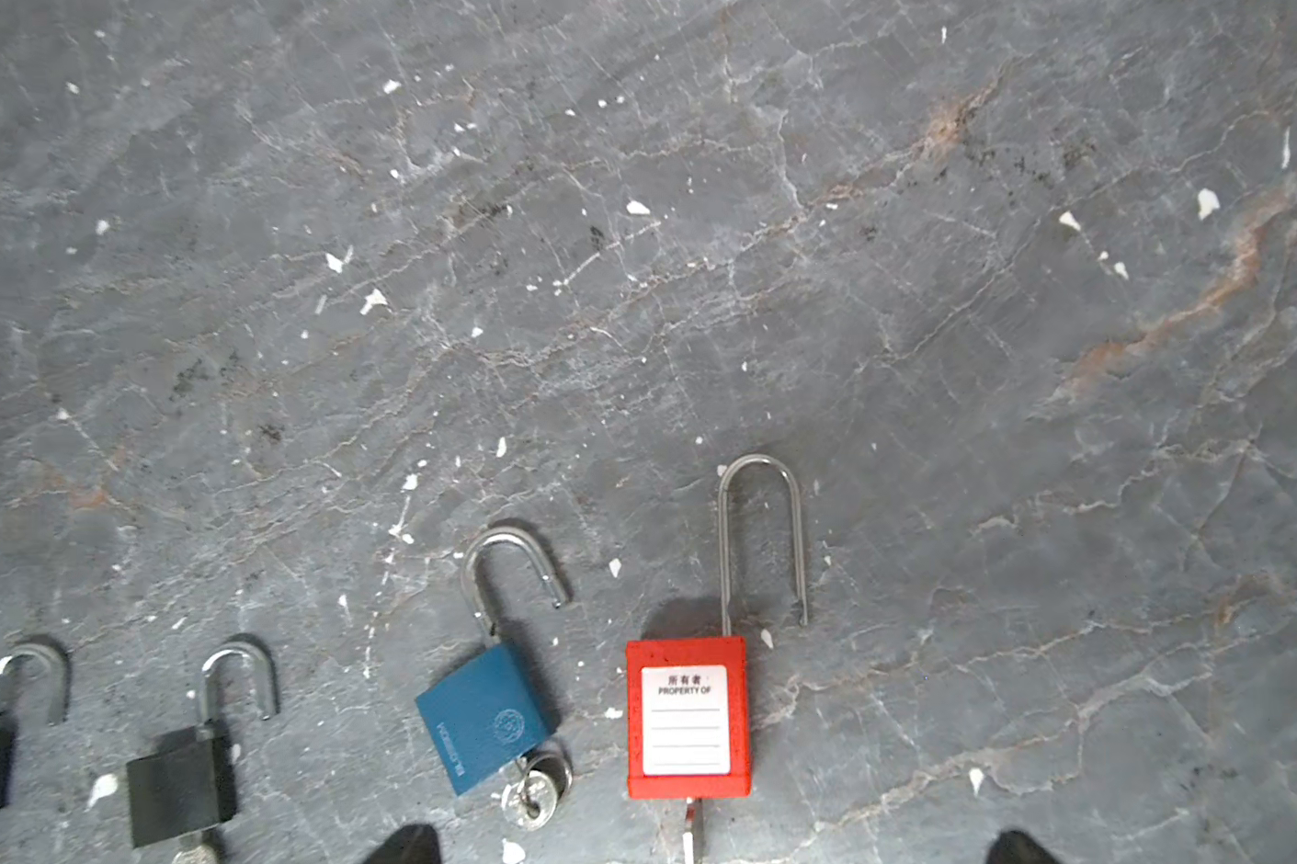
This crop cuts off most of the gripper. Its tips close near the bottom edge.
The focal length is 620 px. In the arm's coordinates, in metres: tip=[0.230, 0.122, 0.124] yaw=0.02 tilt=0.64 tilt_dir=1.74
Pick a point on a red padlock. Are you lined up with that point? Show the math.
Red padlock: at (687, 716)
Spot straight below the gripper: (744, 734)
Offset right in the picture ≈ -0.018 m
Offset up in the picture ≈ 0.005 m
Picture right, in the arm's axes = (cos(yaw), sin(yaw)) = (cos(0.02), sin(0.02)) = (1.000, 0.020)
Picture up, in the arm's axes = (-sin(yaw), cos(yaw)) = (-0.020, 1.000)
Move = offset right × picture right + offset up × picture up = -0.018 × (1.000, 0.020) + 0.005 × (-0.020, 1.000) = (-0.018, 0.005) m
Goal = tip + move = (0.230, 0.122) + (-0.018, 0.005) = (0.212, 0.127) m
Length of the move = √((-0.018)² + 0.005²) = 0.019 m
Lined up (within 0.02 m)? 0.019 < 0.02, so yes
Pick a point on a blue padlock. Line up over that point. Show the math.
Blue padlock: at (487, 721)
Spot straight below the gripper: (744, 734)
Offset right in the picture ≈ -0.086 m
Offset up in the picture ≈ 0.003 m
Picture right, in the arm's axes = (cos(yaw), sin(yaw)) = (cos(0.02), sin(0.02)) = (1.000, 0.020)
Picture up, in the arm's axes = (-sin(yaw), cos(yaw)) = (-0.020, 1.000)
Move = offset right × picture right + offset up × picture up = -0.086 × (1.000, 0.020) + 0.003 × (-0.020, 1.000) = (-0.086, 0.001) m
Goal = tip + move = (0.230, 0.122) + (-0.086, 0.001) = (0.144, 0.123) m
Length of the move = √((-0.086)² + 0.001²) = 0.086 m
Lined up before the move (within 0.02 m)? 0.086 ≥ 0.02, so no
